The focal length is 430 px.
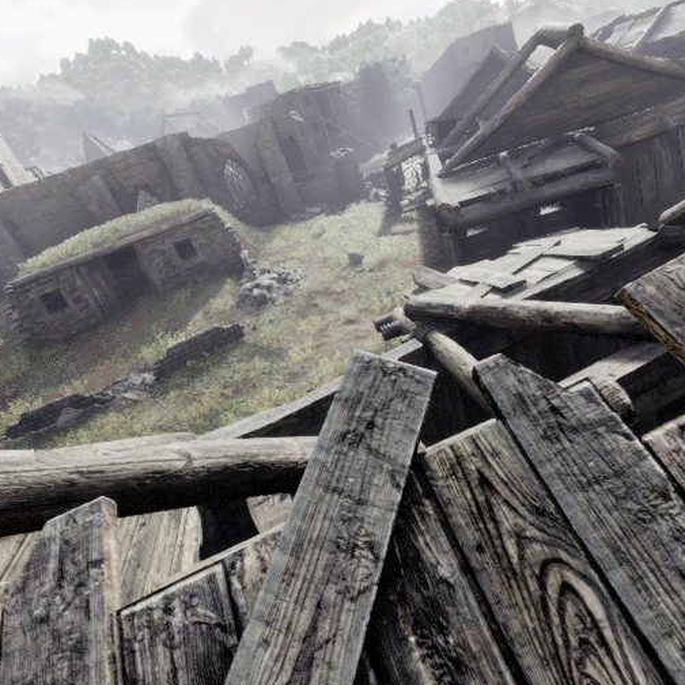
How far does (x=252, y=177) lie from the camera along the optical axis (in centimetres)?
2705

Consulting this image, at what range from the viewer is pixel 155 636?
5.31ft

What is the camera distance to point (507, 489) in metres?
1.59

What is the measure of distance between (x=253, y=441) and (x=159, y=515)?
2.62 m

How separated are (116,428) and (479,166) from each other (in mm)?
13688

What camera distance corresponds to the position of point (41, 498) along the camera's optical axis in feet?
8.46

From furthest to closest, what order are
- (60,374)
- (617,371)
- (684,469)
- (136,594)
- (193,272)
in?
(193,272) → (60,374) → (617,371) → (136,594) → (684,469)

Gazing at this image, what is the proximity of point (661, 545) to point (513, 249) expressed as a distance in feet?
33.5

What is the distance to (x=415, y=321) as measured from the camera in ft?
26.2

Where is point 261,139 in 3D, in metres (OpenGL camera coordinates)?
(-4.89, 12.53, -26.13)

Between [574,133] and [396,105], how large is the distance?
194 ft

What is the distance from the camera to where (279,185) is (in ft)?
90.0

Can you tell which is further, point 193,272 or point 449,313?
point 193,272

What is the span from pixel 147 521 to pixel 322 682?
451cm

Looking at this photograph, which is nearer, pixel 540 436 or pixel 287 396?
pixel 540 436

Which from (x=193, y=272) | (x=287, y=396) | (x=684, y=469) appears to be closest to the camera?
(x=684, y=469)

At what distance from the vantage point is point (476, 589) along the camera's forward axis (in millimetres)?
1480

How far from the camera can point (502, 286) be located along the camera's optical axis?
24.5 feet

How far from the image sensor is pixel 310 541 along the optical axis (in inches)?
62.0

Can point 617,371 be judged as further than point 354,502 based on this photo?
Yes

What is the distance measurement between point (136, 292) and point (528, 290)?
1800cm

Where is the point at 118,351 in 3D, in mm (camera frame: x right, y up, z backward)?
(-8335, -243, -17043)

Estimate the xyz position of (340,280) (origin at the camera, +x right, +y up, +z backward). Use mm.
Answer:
(-30, 2469, -16837)
